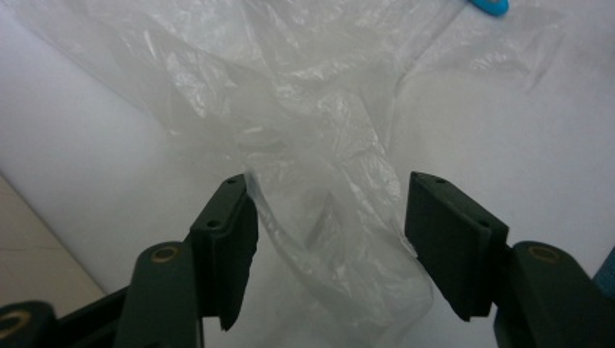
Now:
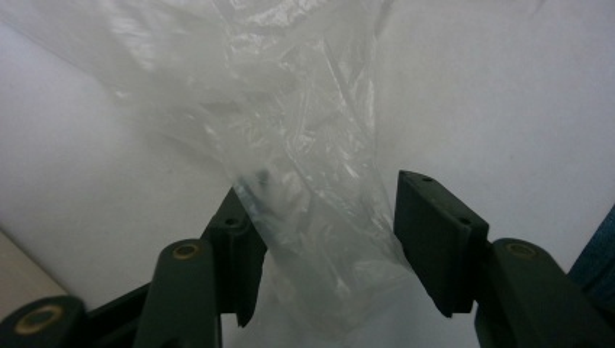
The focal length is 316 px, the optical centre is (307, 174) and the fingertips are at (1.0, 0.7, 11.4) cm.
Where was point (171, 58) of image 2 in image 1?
[222, 106]
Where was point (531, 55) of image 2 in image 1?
[529, 124]
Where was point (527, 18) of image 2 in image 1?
[525, 92]
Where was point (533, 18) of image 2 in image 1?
[530, 92]
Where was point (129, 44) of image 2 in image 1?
[188, 94]
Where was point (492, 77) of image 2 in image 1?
[495, 141]
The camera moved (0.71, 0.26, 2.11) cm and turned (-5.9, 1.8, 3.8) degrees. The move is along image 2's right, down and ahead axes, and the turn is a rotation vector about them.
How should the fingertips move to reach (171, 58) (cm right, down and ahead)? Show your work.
Match in image 1: (222, 106)
Lens distortion: small
Without the rotation = (222, 106) rotated by (5.9, -1.8, -3.8) degrees = (203, 77)
Parallax in x = 203 − 171 = 32 px
Pixels from centre = 203 − 307 = -104 px
Depth = (focal length × move right − pixels from centre × move ahead) ÷ parallax = (316 × 0.71 − (-104) × 2.11) ÷ 32 = (224.36 − (-219.44)) ÷ 32 = 443.8 ÷ 32 = 13.9 cm
Right of the camera = (x − centre x) × depth ÷ focal length = (171 − 307) × 13.9 ÷ 316 = -6.0 cm
Down from the camera = (y − centre y) × depth ÷ focal length = (58 − 174) × 13.9 ÷ 316 = -5.1 cm
Offset = (right, down, depth) − fingertips = (-6.0, -5.1, 13.9) − (1.0, 0.7, 11.4) = (-7.0, -5.8, 2.5) cm
Is that point where the fingertips would close? no
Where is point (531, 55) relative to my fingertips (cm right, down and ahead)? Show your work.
Match in image 1: (529, 124)
Lens distortion: small
Without the rotation = (529, 124) rotated by (5.9, -1.8, -3.8) degrees = (515, 77)
Parallax in y = 77 − 55 = 22 px
Pixels from centre = 77 − 174 = -97 px
Depth = (focal length × move down − pixels from centre × move ahead) ÷ parallax = (316 × 0.26 − (-97) × 2.11) ÷ 22 = (82.16 − (-204.67)) ÷ 22 = 286.83 ÷ 22 = 13.0 cm
Right of the camera = (x − centre x) × depth ÷ focal length = (531 − 307) × 13.0 ÷ 316 = 9.2 cm
Down from the camera = (y − centre y) × depth ÷ focal length = (55 − 174) × 13.0 ÷ 316 = -4.9 cm
Offset = (right, down, depth) − fingertips = (9.2, -4.9, 13.0) − (1.0, 0.7, 11.4) = (8.2, -5.6, 1.6) cm
Is that point where the fingertips would close? no
